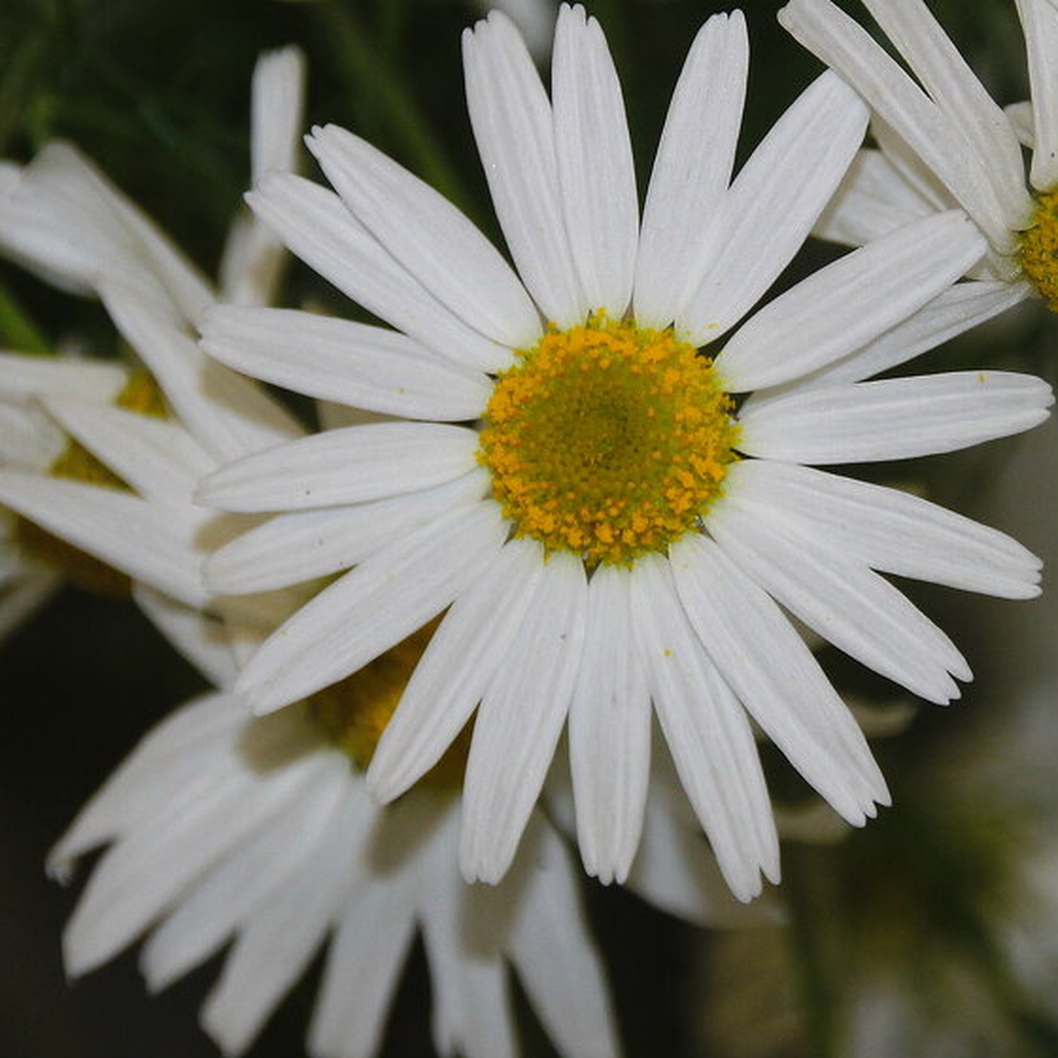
The overall length of the white daisy petal located at 344,361 works out to 1.3 cm.
The camera is separated from the white daisy petal located at 344,361 by 10.9 cm.
The estimated width of the white daisy petal located at 344,361 is 0.4 cm.
